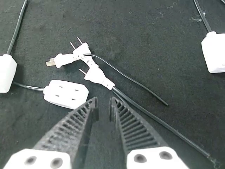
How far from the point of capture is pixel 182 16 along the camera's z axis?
0.25 meters

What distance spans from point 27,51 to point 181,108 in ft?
0.77

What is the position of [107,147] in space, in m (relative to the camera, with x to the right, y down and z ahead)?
(-0.004, 0.076, 0.187)

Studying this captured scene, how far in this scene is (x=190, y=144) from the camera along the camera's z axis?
18.2 cm

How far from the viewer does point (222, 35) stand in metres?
0.21

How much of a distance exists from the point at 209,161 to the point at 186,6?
22.5cm

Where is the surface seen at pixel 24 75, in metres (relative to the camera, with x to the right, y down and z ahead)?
(-0.124, -0.010, 0.232)

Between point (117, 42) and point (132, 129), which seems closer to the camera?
point (132, 129)

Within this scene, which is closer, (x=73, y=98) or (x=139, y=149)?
(x=139, y=149)

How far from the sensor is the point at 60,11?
0.27 metres

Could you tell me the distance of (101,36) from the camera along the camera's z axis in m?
0.25

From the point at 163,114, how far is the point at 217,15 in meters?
0.18

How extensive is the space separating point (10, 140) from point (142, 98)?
173mm

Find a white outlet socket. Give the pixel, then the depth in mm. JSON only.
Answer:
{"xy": [66, 93], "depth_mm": 195}

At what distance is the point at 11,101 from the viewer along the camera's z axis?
218 millimetres

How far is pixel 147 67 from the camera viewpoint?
0.728 feet

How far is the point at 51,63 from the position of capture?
0.22m

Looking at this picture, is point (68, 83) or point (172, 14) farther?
point (172, 14)
